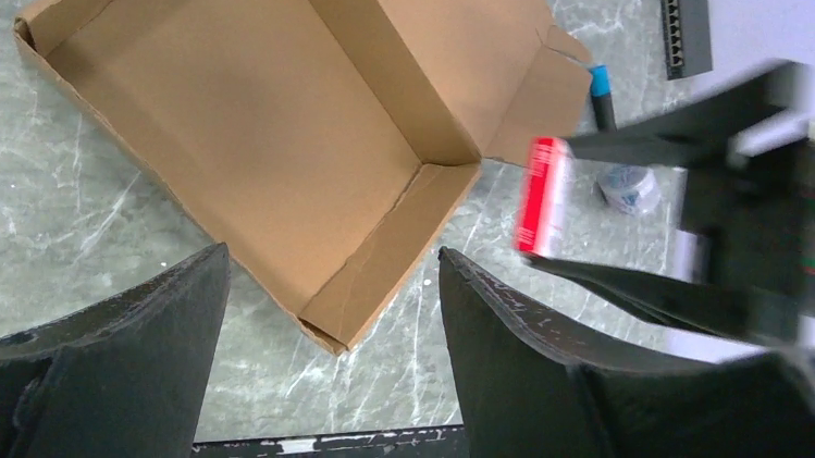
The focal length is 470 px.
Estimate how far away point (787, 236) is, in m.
0.190
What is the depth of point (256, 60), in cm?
33.7
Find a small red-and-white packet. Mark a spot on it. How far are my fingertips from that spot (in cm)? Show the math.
Where the fingertips would meet: pixel (333, 255), depth ≈ 14.9 cm
Small red-and-white packet: pixel (538, 235), depth ≈ 25.9 cm
Forward = object depth − fingertip depth = 25.9 − 14.9 = 11.0 cm
Right of the fingertips ≈ 10.9 cm
Down from the fingertips ≈ 0.2 cm
Total distance = √(forward² + right² + down²) = √(11.0² + 10.9² + 0.2²) = 15.5 cm
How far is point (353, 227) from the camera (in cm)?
38.6
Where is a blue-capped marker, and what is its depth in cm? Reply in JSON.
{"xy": [602, 99], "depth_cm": 57.5}
